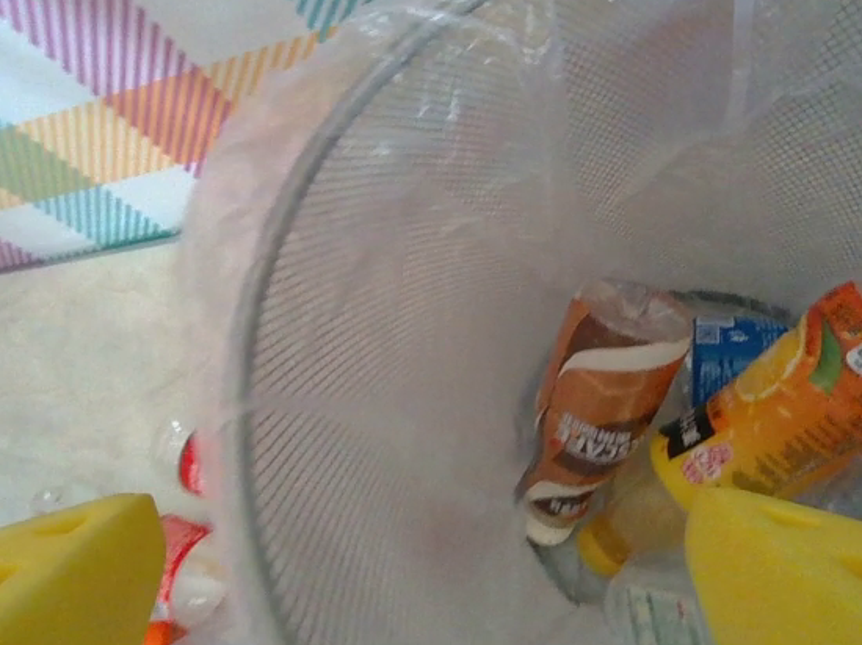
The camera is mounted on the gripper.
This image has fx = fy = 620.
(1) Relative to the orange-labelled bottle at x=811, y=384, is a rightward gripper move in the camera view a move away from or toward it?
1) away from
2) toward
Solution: 2
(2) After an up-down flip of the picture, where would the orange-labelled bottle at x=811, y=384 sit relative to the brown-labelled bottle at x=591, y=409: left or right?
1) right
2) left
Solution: 1
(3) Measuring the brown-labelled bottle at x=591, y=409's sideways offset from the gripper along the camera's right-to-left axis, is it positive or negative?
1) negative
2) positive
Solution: 1
